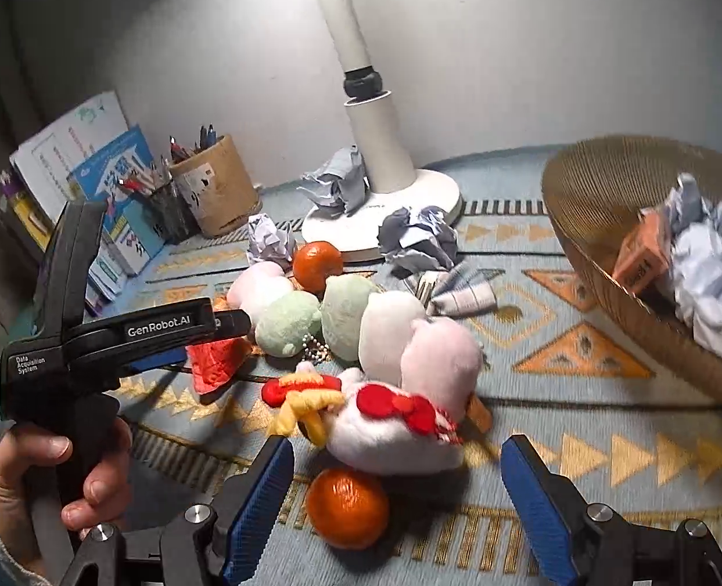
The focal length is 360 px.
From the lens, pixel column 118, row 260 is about 491 mm away.
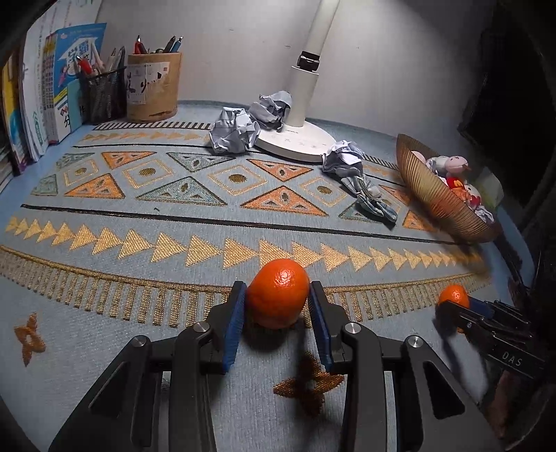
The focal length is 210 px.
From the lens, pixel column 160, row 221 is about 158 mm away.
